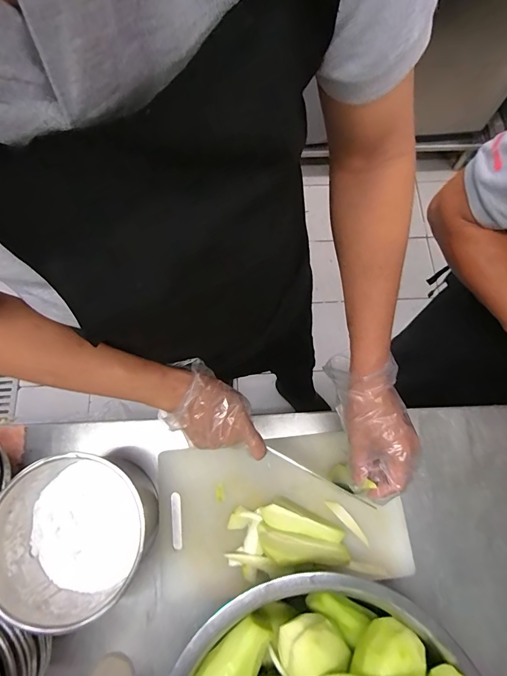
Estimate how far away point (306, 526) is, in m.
0.498
